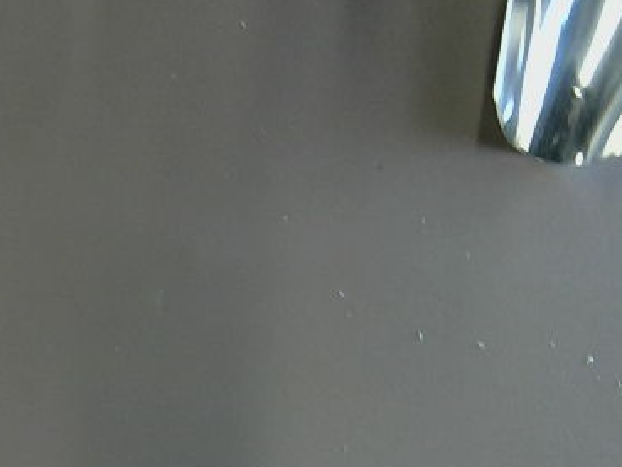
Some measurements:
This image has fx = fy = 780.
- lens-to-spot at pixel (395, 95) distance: 0.389 m
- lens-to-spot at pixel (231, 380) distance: 0.376 m
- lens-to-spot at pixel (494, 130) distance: 0.387 m
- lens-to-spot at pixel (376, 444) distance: 0.373 m
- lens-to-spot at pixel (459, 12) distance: 0.392 m
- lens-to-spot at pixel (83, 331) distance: 0.377 m
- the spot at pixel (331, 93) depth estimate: 0.389 m
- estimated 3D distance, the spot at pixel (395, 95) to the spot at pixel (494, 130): 0.051 m
